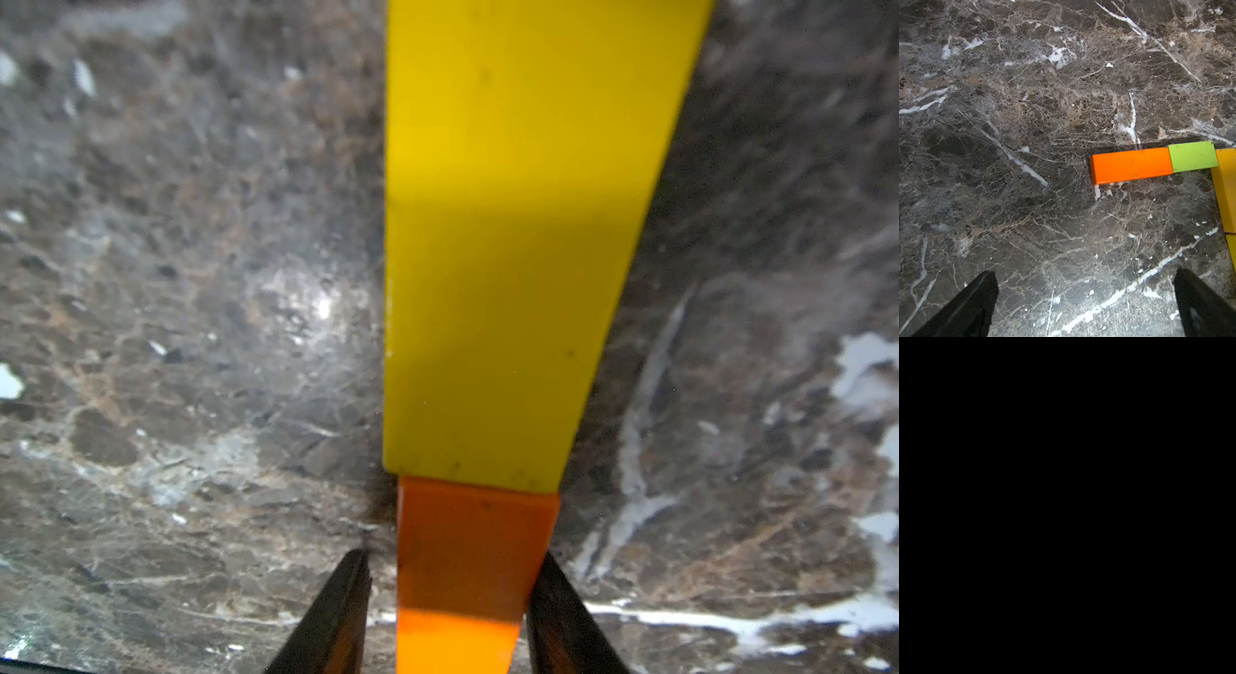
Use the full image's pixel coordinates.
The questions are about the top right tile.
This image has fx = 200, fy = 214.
Q1. Give the depth of the green bar at 1192,156 relative to the camera. Measure in cm. No need to be exact.
A1. I'd say 23 centimeters.

Q2. Give the depth of the top orange bar at 1130,164 relative to the camera. Measure in cm. No need to be exact.
A2. I'd say 21 centimeters.

Q3. Give the depth of the amber bar at 1232,190 relative to the camera. Measure in cm. No need to be exact.
A3. I'd say 23 centimeters.

